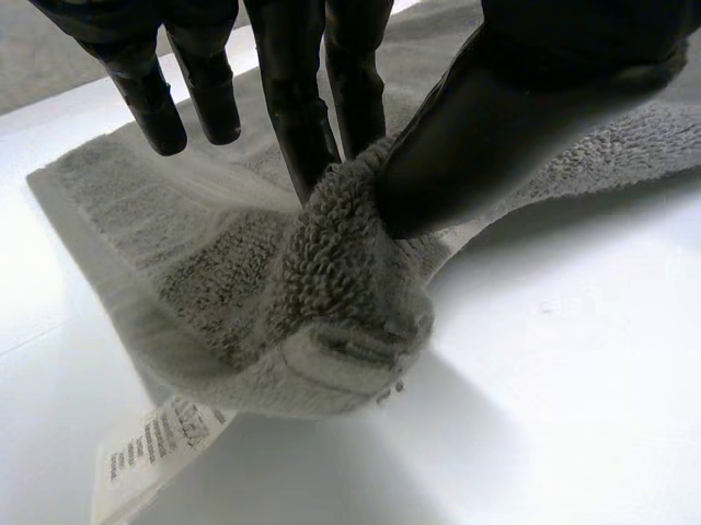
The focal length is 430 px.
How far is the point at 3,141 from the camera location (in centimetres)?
50.4

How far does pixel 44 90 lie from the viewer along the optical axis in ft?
1.931

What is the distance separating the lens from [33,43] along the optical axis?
0.561 meters

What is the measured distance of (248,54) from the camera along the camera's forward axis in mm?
579

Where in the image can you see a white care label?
(154, 448)

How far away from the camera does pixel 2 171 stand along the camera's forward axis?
0.445m

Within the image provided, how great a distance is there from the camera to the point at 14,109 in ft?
1.905

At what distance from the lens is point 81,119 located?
0.516 meters

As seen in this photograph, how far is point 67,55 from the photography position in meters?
0.585
